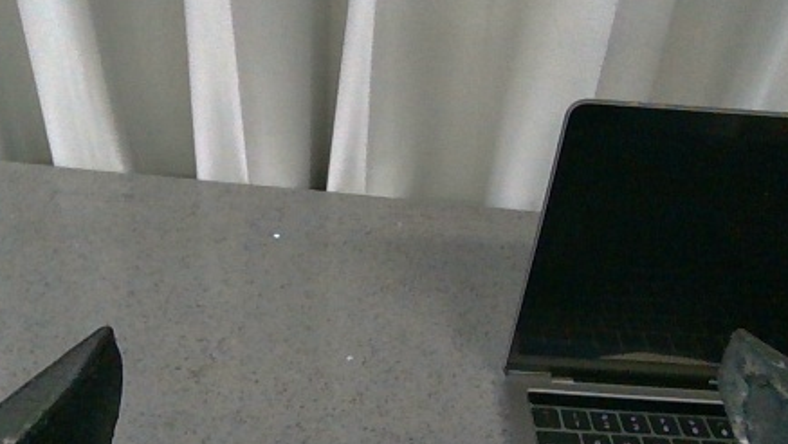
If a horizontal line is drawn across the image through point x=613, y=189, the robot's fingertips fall below it.
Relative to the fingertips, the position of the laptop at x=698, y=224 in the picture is higher.
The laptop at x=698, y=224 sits 36.6 centimetres from the gripper's fingertips.
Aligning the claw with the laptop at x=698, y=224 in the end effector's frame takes 19.4 centimetres right and 14.6 centimetres down.
